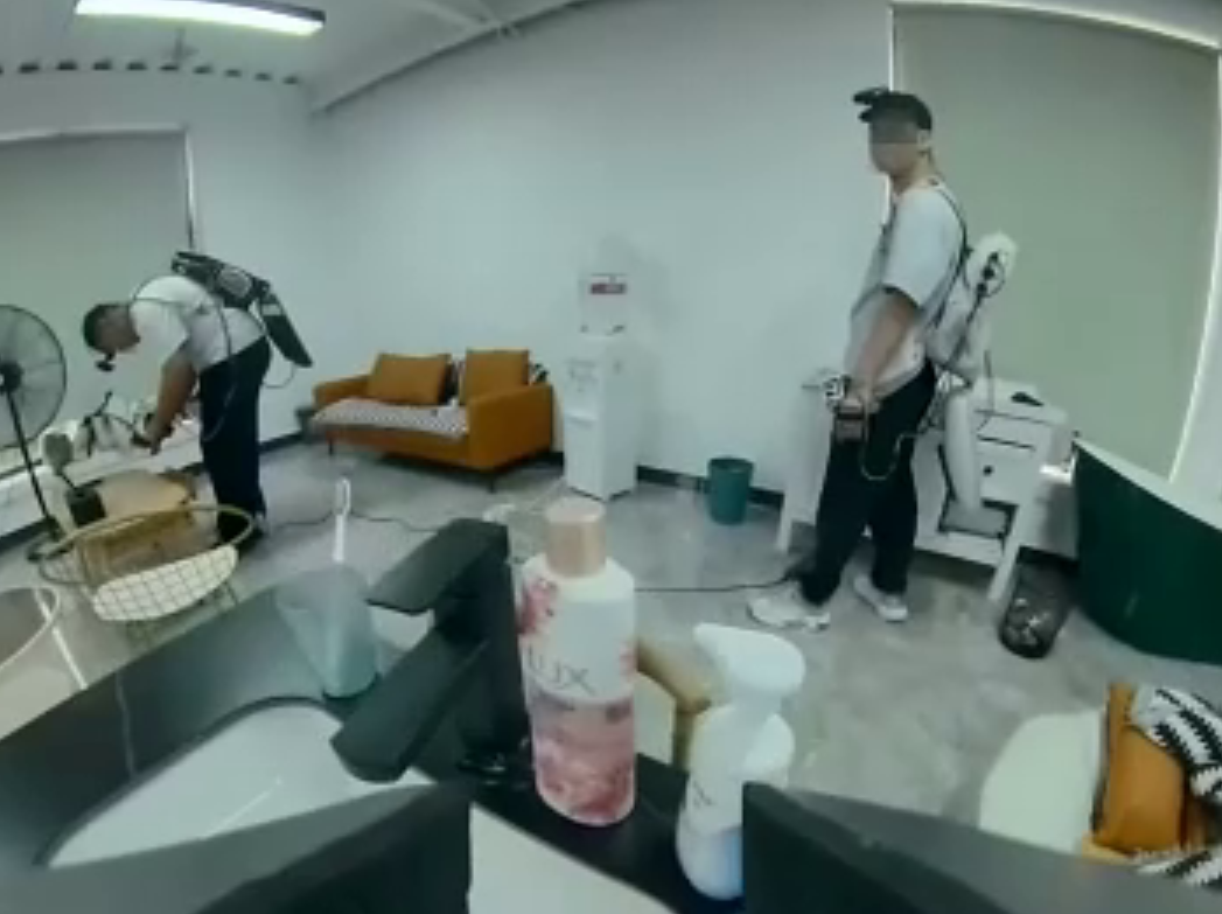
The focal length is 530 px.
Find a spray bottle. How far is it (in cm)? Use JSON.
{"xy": [740, 744], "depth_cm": 24.0}
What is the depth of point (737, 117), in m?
2.046
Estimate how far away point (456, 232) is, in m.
3.014
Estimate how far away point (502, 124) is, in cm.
258.4
